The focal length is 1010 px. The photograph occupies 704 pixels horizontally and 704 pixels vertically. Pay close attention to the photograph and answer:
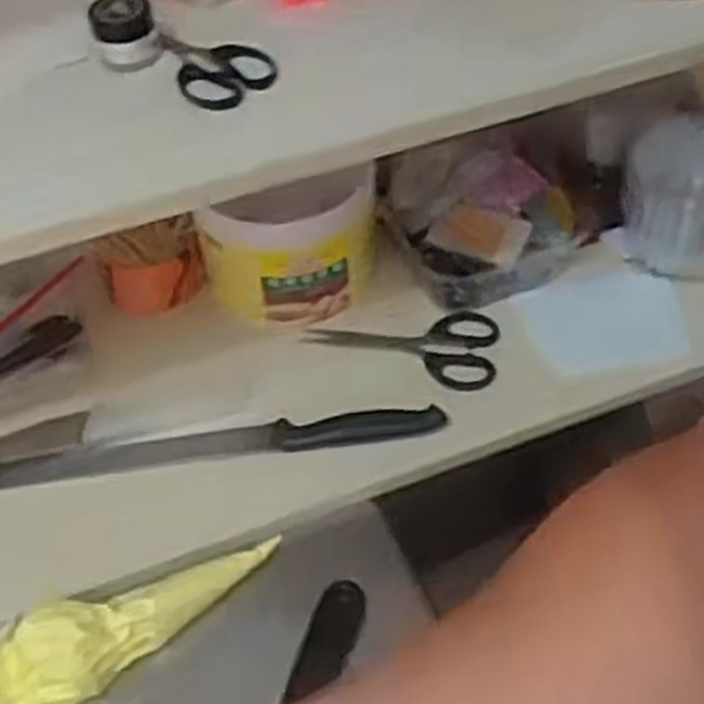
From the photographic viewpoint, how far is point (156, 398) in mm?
776

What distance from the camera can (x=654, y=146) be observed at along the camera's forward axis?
81.1 centimetres

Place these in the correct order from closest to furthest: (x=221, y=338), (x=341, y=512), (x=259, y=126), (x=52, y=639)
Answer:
(x=259, y=126) → (x=52, y=639) → (x=341, y=512) → (x=221, y=338)

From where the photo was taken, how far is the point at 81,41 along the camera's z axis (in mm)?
594

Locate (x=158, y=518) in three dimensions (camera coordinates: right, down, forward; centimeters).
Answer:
(-13.6, 11.5, 73.1)

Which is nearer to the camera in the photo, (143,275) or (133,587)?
(133,587)

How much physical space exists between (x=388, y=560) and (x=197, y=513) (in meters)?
0.140

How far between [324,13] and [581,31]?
16.8 centimetres

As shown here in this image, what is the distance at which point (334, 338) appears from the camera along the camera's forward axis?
809mm

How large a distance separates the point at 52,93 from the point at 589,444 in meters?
0.457

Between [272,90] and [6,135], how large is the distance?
0.506 feet

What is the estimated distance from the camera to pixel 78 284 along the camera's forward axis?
79.5 centimetres

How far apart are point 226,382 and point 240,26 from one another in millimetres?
282

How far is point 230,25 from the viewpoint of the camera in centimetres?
63.1

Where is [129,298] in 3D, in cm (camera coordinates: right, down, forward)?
(-18.1, -4.4, 82.0)

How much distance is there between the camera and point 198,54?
0.605 meters

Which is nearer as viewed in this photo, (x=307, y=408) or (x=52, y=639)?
(x=52, y=639)

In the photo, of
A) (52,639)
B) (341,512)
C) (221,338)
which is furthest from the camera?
(221,338)

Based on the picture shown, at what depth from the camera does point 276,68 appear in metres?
0.600

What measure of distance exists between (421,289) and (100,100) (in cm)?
33.0

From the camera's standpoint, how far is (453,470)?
0.742 meters

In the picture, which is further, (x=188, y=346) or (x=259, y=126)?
(x=188, y=346)

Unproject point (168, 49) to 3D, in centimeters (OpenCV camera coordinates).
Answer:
(-11.4, -18.7, 60.7)
